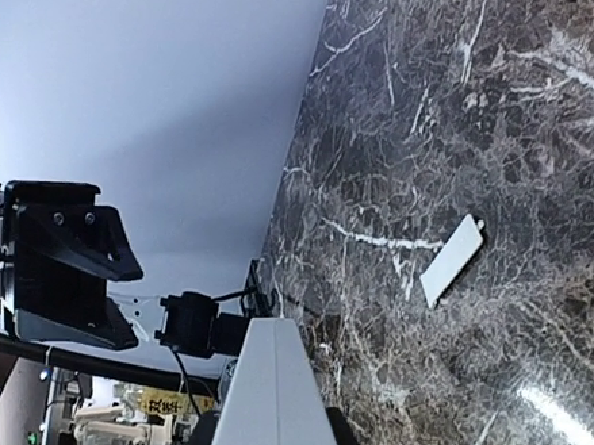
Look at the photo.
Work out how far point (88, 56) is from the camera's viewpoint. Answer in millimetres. 697 mm
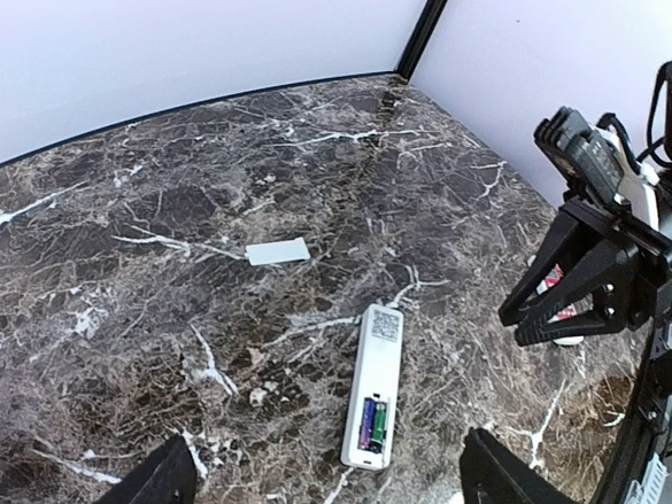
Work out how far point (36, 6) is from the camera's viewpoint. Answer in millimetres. 269 mm
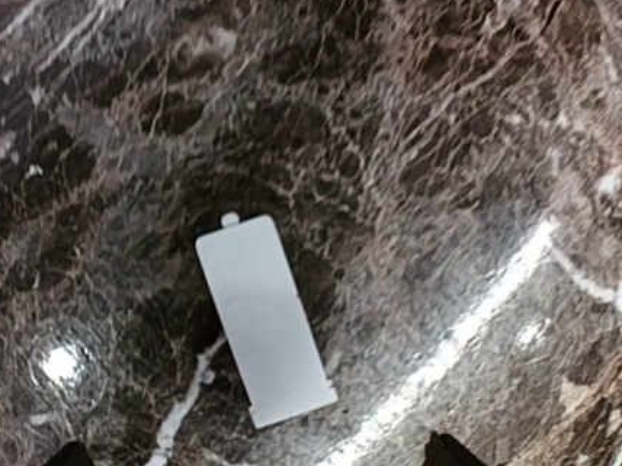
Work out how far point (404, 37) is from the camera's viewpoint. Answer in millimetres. 156 mm
